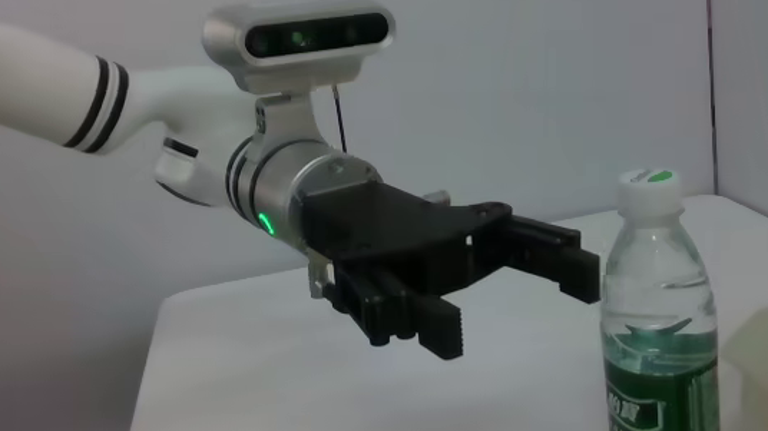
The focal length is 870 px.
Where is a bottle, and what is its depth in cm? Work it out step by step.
Position in the image: (656, 295)
Edge pixels: (603, 338), (717, 335)
Apparent size = sqrt((717 - 603)^2 + (338 - 335)^2) = 114 px
Real size: about 5.7 cm
Distance = focal length * real size / apparent size = 870 * 5.7 / 114 = 43.5 cm
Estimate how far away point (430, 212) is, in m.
0.404
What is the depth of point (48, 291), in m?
0.850
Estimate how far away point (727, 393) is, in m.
0.570
